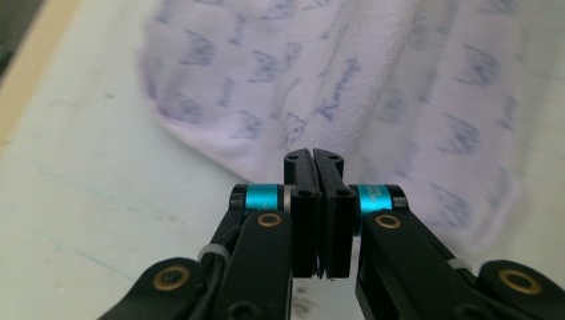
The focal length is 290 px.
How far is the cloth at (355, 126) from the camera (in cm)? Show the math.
Physical size ≈ 28.1 cm
Opposite edges: (164, 126), (515, 126)
Size in pixels = 515 − 164 = 351 px
Distance from the camera = focal length × physical size ÷ size in pixels = 290 × 28.1 ÷ 351 = 23.2 cm
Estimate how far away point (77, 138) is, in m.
0.284
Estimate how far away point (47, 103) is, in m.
0.300
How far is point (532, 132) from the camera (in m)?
0.213
